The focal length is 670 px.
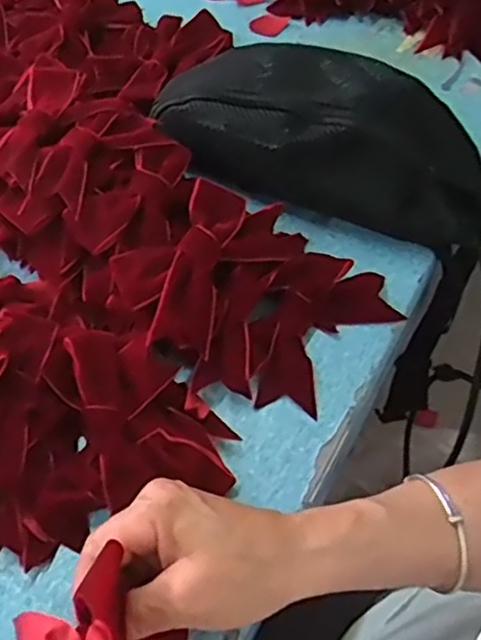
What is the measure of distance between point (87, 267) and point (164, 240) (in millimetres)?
57

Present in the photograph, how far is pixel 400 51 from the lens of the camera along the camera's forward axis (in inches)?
26.05

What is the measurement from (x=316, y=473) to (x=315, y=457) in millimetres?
10

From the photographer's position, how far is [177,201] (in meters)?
0.47

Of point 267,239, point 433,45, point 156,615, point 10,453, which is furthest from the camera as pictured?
point 433,45

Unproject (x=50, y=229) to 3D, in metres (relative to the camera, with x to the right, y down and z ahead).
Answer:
(-0.132, -0.063, 0.455)

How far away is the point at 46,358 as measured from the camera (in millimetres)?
429

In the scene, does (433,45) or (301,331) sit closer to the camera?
(301,331)

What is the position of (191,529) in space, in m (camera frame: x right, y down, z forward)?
(-0.024, 0.097, 0.323)

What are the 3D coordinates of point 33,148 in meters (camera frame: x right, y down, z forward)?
(-0.152, -0.126, 0.474)

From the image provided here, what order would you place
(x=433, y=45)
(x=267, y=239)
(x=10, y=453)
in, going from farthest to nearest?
(x=433, y=45) > (x=267, y=239) > (x=10, y=453)

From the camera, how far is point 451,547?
1.213 feet

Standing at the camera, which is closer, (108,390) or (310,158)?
(108,390)

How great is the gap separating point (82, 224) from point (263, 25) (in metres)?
0.38

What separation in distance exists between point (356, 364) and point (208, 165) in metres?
0.21

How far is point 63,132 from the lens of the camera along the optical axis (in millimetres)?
486

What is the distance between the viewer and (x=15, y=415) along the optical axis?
15.84 inches

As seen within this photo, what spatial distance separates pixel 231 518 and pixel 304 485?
113 millimetres

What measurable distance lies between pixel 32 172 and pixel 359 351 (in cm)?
26.4

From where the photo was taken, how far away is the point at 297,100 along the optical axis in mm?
508

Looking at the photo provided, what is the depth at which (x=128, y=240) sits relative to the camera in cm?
45.2

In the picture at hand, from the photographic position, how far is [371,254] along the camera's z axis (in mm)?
531

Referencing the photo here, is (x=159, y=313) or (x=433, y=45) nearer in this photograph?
(x=159, y=313)
